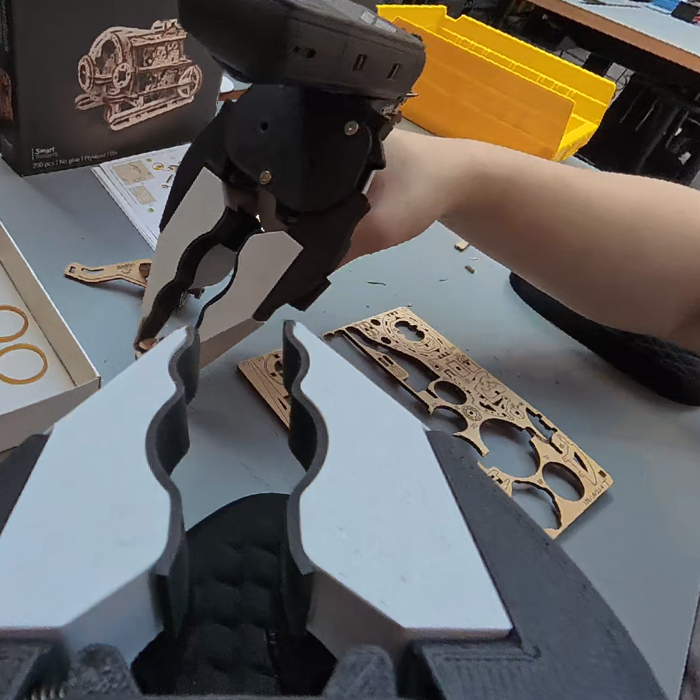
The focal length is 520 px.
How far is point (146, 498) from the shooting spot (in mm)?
75

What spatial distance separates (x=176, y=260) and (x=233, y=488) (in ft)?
0.39

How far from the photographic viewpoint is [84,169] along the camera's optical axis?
40.2 centimetres

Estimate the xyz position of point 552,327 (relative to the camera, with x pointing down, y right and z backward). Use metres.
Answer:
(-0.017, 0.164, -0.493)

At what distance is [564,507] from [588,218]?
6.66 inches

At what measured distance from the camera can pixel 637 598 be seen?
0.31 metres

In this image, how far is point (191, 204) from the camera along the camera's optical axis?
0.25 m

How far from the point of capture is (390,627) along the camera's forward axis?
0.06 m

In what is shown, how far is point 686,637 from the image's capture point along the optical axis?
0.31 metres

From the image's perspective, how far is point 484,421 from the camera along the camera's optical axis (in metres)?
0.35

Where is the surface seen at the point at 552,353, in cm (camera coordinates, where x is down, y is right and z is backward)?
(0.4, 15.3, -46.2)

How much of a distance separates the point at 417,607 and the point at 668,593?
1.045 feet

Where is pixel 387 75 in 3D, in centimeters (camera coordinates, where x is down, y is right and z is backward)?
(-10.8, 1.1, -22.0)

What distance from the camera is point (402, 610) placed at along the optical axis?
6.6cm

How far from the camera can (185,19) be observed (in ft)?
0.53
